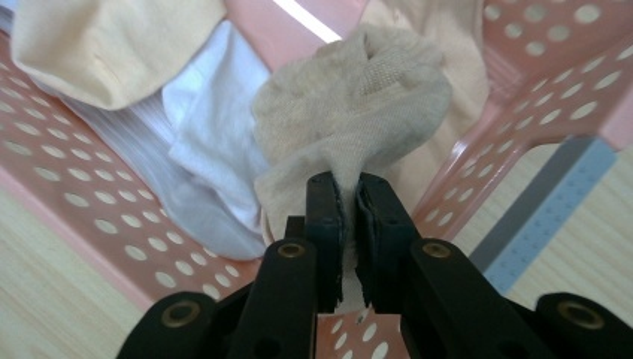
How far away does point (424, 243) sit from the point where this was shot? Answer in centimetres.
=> ~7.5 cm.
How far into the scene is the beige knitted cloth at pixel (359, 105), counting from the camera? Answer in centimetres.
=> ~14.7 cm.
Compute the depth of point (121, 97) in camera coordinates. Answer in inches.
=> ~6.4 in.
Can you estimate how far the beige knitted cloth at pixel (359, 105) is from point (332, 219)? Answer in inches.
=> ~3.2 in.
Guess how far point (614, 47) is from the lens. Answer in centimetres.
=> ~13.4 cm.
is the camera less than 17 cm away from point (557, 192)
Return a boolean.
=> True
